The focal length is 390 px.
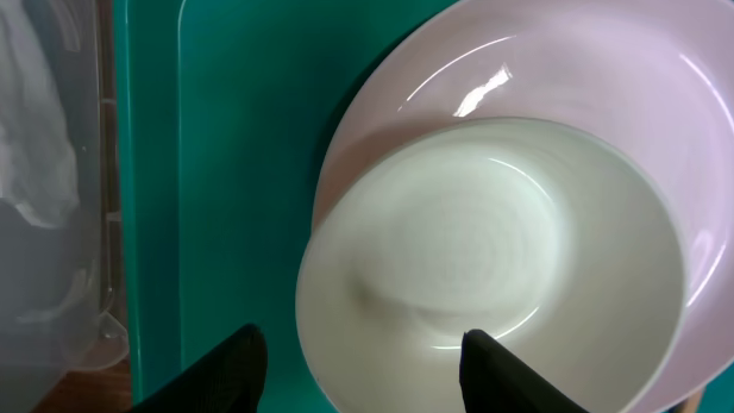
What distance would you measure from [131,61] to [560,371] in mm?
203

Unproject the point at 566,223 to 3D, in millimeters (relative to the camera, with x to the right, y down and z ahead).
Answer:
(82, 7, 158)

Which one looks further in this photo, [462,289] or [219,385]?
[462,289]

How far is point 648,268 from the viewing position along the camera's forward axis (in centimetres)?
14.6

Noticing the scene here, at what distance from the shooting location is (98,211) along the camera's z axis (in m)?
0.158

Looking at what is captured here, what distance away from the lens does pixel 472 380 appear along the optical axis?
0.283 feet

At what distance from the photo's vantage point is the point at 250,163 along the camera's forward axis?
0.519ft

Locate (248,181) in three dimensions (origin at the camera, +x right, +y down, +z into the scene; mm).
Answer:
(-49, -10, 160)

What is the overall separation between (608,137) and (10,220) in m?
0.249

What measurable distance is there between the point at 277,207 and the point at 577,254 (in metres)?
0.126

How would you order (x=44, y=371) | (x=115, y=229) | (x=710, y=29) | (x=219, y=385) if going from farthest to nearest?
(x=44, y=371), (x=115, y=229), (x=710, y=29), (x=219, y=385)

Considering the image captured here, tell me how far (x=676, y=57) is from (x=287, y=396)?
0.215 m

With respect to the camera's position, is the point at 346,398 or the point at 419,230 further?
the point at 419,230

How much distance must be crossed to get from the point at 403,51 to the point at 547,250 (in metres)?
0.101

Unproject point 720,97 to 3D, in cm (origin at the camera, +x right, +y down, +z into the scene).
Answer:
(13.0, -4.0, 14.2)

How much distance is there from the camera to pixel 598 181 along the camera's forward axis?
146mm

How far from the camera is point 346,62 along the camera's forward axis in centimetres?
14.8

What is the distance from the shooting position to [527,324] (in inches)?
6.72

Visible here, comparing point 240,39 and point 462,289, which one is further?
point 462,289

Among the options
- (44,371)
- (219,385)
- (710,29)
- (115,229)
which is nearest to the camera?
(219,385)

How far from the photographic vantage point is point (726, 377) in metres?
0.186

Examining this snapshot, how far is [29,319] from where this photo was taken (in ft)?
0.573

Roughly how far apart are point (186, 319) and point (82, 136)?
3.50 inches
